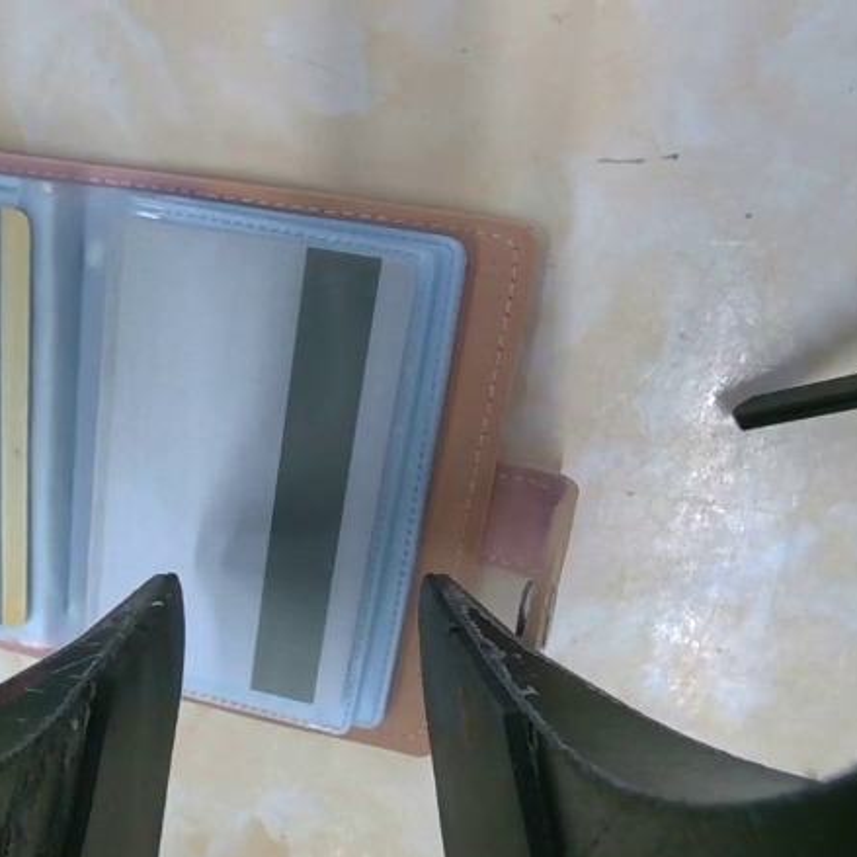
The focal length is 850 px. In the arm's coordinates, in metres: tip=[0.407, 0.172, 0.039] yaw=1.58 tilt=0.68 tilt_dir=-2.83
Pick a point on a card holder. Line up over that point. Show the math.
Card holder: pixel (114, 375)
Where the gripper would land: (319, 566)
Gap right in the picture: about -0.040 m
Gap up in the picture: about 0.035 m
Picture right, in the arm's axes = (cos(yaw), sin(yaw)) = (cos(1.58), sin(1.58)) = (-0.009, 1.000)
Picture up, in the arm's axes = (-sin(yaw), cos(yaw)) = (-1.000, -0.009)
Move = gap right * picture right + gap up * picture up = -0.040 * (-0.009, 1.000) + 0.035 * (-1.000, -0.009) = (-0.035, -0.040) m
New position = tip + move = (0.407, 0.172) + (-0.035, -0.040) = (0.372, 0.132) m
Length of the move = sqrt((-0.035)^2 + (-0.040)^2) = 0.053 m
Lined up before moving (within 0.02 m)? 0.053 >= 0.02, so no
